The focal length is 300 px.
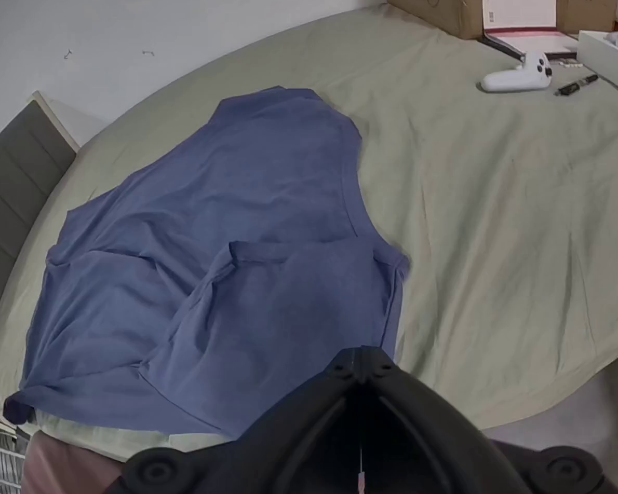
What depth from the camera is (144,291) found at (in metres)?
0.310

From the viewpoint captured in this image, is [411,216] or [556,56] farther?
[556,56]

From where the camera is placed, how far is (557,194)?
205 mm

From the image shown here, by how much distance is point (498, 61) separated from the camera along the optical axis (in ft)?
1.198

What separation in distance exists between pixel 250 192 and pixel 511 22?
64.6 cm

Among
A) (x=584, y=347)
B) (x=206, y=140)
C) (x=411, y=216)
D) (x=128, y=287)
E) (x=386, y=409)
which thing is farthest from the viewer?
(x=206, y=140)

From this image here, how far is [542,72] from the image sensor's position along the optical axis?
28.1cm

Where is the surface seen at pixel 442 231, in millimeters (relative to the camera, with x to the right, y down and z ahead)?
(112, -13, 232)

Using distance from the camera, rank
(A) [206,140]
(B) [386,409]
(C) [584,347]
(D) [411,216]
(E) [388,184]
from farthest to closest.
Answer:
(A) [206,140], (E) [388,184], (D) [411,216], (C) [584,347], (B) [386,409]

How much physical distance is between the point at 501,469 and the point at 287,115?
441 millimetres

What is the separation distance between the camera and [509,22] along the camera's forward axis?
15.76 inches

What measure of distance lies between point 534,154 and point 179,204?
0.442m

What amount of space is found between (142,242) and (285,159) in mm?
222

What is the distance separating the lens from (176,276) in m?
0.310

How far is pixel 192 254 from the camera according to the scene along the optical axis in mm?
324

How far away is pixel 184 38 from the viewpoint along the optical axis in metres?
0.873

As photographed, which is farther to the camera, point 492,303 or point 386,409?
point 492,303

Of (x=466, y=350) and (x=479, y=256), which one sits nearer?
(x=466, y=350)

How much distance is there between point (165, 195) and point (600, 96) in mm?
677

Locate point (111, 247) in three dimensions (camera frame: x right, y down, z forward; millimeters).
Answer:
(-306, 5, 396)

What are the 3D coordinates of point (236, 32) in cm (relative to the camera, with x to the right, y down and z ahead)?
(-30.3, -77.9, 88.7)

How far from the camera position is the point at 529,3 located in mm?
354

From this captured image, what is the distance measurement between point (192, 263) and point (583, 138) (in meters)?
0.478
